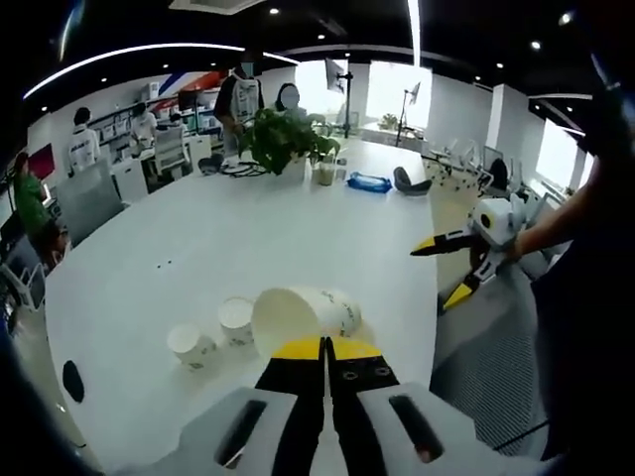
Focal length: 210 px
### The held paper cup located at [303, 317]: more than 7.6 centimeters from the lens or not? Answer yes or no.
yes

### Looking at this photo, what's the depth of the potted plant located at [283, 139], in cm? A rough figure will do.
The camera is 65 centimeters from the potted plant located at [283, 139].

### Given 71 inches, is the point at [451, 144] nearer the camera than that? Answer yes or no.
no

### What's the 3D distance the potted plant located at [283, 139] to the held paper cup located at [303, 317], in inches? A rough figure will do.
I'd say 26 inches.

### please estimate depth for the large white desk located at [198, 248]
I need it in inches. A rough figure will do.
Around 19 inches.

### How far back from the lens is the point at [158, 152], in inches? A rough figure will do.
Somewhere near 75 inches.

